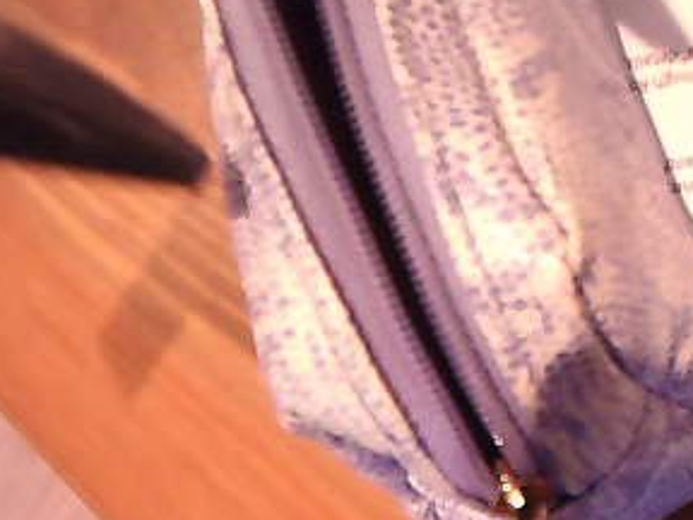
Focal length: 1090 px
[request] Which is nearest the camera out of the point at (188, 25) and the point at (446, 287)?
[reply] The point at (446, 287)
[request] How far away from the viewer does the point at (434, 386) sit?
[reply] 0.121 meters
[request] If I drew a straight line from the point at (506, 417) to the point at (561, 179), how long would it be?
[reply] 0.028 meters
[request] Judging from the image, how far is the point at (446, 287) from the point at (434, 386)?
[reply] 0.011 meters
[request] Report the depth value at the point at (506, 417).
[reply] 0.124 meters
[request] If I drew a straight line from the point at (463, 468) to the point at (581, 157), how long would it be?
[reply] 0.039 meters
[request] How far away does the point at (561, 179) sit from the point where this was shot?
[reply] 0.123 meters
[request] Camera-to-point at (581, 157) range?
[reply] 0.128 meters
